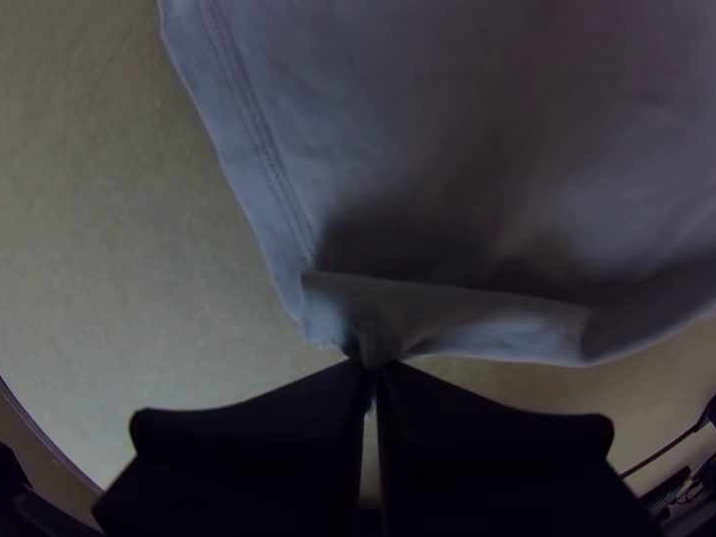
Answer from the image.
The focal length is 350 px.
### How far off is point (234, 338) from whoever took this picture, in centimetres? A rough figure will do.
13cm.

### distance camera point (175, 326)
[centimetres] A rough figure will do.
13cm.

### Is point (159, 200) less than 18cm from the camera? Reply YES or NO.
YES.

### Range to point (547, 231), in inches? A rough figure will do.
4in.

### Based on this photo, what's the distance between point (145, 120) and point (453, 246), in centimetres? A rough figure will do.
11cm.

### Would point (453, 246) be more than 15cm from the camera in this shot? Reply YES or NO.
NO.

